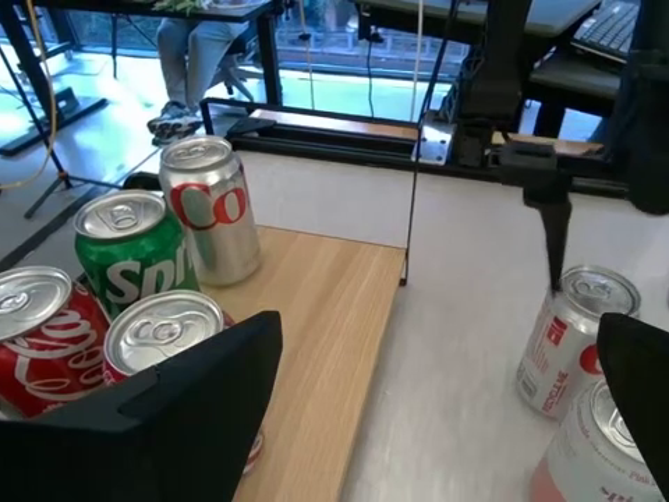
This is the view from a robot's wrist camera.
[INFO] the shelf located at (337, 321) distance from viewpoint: 0.381 meters
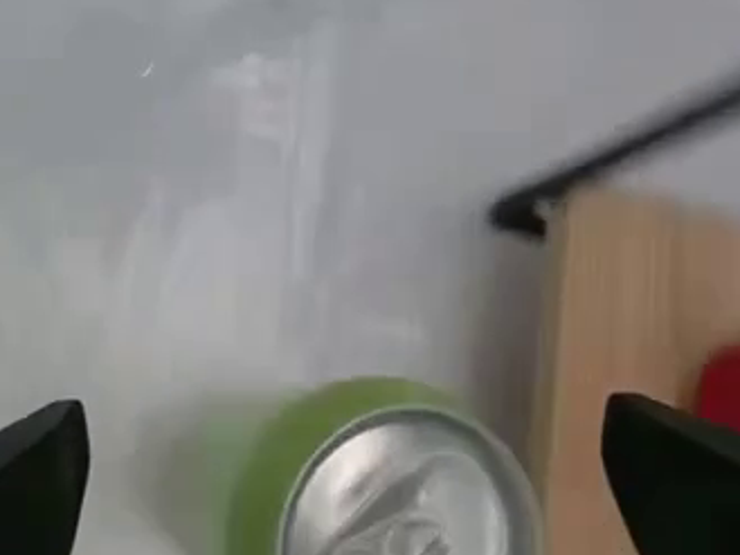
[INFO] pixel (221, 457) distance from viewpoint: 0.244 meters
